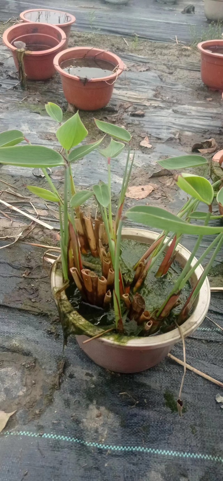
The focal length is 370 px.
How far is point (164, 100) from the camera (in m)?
2.06
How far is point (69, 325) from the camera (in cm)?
73.1
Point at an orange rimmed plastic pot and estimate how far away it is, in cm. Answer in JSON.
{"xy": [91, 86], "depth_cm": 173.0}
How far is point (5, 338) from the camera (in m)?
0.97
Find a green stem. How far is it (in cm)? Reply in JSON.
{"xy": [185, 268], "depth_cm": 66.7}
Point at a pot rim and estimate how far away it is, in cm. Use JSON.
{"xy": [167, 336], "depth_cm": 71.5}
